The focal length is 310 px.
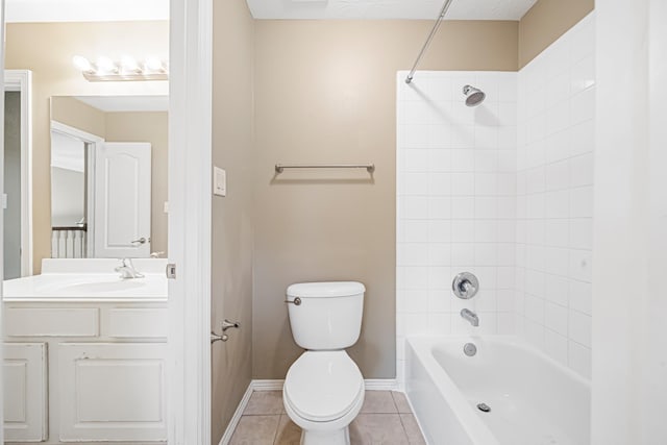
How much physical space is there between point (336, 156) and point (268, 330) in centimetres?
122

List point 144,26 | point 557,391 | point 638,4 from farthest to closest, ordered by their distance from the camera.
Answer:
point 144,26, point 557,391, point 638,4

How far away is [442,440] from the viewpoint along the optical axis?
131 cm

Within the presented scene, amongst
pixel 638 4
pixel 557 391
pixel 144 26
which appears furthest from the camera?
pixel 144 26

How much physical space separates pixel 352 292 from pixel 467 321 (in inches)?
31.7

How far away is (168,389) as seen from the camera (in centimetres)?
115

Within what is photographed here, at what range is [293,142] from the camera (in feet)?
6.60

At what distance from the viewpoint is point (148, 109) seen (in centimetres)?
184

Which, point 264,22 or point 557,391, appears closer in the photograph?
point 557,391

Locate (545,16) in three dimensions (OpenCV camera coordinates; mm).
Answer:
(1201, -1169, 1752)

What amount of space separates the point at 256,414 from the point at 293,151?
1.58 m

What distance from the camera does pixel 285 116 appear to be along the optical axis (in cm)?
201

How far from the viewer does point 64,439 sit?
143cm

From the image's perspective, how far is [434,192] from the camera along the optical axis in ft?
6.55

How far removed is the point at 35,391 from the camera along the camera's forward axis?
1.40 meters

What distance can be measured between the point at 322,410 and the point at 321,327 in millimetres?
546

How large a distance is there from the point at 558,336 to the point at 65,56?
3185 millimetres

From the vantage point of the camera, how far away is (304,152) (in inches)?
79.2

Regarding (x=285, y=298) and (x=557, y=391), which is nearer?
(x=557, y=391)

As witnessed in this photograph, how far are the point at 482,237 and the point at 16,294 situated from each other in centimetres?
251

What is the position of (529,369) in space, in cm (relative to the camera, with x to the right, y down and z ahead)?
(110, 83, 174)

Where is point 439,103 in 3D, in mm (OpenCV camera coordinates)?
(680, -764, 1989)

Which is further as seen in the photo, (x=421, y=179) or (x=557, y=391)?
(x=421, y=179)
